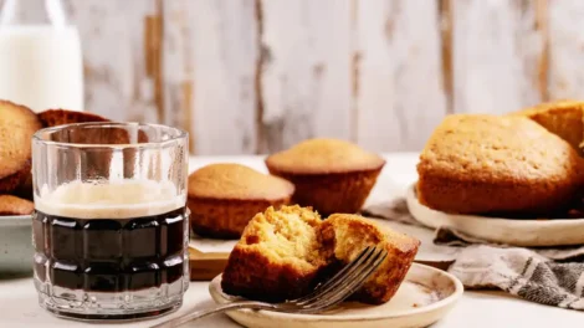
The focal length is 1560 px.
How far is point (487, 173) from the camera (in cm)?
86.0
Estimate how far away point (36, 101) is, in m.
1.105
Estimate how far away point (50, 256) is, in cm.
73.4
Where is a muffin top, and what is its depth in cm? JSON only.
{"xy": [323, 158], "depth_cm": 93.8}
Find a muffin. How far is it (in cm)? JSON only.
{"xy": [311, 255], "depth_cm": 74.4}
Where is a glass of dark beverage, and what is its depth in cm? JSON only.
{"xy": [109, 220], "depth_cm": 71.9}
